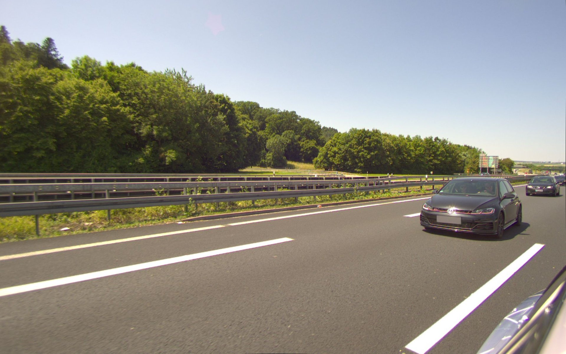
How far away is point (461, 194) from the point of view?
7.78m

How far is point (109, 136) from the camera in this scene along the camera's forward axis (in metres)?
35.1

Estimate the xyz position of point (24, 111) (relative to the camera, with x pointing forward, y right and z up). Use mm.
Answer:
(28587, -24902, 5862)

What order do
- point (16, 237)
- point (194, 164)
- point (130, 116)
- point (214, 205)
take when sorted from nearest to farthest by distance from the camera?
point (16, 237)
point (214, 205)
point (130, 116)
point (194, 164)

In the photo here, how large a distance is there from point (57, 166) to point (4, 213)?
2802 centimetres

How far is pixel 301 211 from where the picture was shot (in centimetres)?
1152

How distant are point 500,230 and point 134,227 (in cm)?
923

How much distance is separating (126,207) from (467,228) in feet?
30.1

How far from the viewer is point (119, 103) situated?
119 ft

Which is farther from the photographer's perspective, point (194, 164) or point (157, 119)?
point (194, 164)

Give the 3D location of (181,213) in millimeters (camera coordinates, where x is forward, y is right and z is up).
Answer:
(9780, -3279, -1269)

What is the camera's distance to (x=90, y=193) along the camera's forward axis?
31.9 ft

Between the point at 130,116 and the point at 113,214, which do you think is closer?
the point at 113,214

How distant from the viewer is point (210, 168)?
5187 centimetres

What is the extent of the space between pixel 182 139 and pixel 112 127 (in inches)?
580

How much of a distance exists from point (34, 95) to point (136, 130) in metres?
10.9

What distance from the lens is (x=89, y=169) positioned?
30716 millimetres

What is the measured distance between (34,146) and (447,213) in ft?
115

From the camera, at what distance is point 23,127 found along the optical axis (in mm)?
29220

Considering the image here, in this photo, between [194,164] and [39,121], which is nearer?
[39,121]

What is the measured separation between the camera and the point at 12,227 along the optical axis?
24.0ft

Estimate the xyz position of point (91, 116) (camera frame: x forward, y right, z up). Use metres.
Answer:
(32.35, -20.74, 6.08)

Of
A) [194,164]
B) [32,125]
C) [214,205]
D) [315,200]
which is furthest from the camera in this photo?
[194,164]
